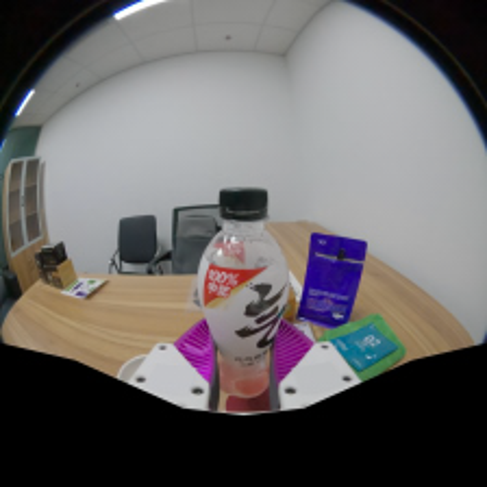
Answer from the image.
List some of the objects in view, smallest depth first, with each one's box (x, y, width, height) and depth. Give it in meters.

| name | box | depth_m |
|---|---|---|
| green packet | [317, 313, 90, 67] | 0.241 |
| purple pouch | [298, 233, 69, 95] | 0.342 |
| black office chair | [163, 204, 59, 70] | 1.163 |
| black office chair | [109, 215, 58, 59] | 1.355 |

